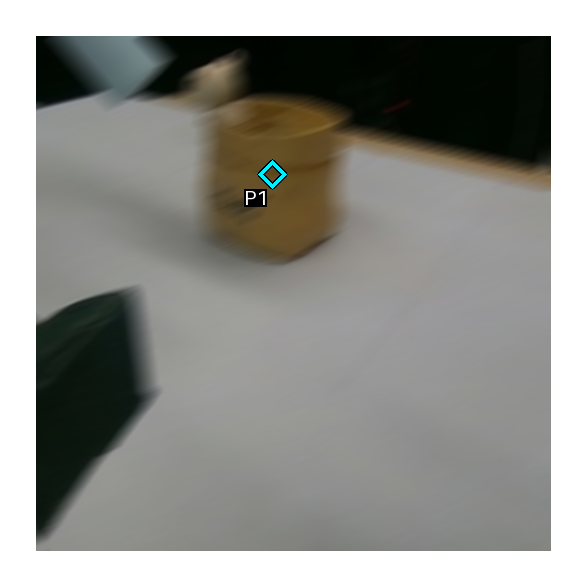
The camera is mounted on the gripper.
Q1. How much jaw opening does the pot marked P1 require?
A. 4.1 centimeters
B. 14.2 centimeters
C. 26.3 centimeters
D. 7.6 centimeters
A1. D.

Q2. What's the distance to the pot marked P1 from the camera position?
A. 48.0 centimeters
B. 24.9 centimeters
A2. B.

